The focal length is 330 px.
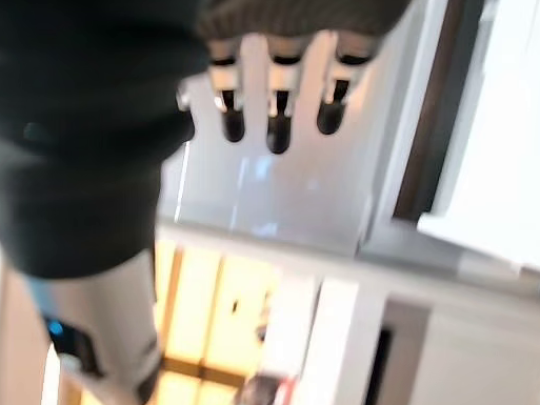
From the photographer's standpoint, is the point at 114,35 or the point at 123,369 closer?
the point at 114,35

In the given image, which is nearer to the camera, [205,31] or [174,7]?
[174,7]

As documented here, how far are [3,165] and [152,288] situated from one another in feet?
0.139

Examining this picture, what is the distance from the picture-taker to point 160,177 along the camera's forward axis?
0.067 m

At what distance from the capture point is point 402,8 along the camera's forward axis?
0.268 feet

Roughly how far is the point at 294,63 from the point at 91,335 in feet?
0.400

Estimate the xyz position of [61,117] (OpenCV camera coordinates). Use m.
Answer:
(-0.031, -0.013, 0.048)

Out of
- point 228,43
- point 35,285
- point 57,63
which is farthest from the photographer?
point 228,43

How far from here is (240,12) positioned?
70 millimetres

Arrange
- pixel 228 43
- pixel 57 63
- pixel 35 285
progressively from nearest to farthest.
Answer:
1. pixel 57 63
2. pixel 35 285
3. pixel 228 43

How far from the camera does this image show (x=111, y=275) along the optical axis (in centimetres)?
6.7

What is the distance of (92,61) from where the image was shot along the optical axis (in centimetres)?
4.6

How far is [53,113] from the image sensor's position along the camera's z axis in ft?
0.153

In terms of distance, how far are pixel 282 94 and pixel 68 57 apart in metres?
0.124

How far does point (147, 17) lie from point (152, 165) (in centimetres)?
2.4

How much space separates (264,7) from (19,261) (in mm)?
71

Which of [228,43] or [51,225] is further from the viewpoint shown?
[228,43]

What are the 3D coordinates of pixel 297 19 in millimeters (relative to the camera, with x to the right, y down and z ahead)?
(6, -40, 76)

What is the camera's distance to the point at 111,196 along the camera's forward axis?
5.9 cm

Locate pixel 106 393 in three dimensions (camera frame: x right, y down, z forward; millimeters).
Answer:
(-45, 53, 85)

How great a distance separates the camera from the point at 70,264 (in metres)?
0.063

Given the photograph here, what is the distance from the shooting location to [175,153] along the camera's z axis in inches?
2.62

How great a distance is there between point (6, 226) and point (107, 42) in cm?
3.8
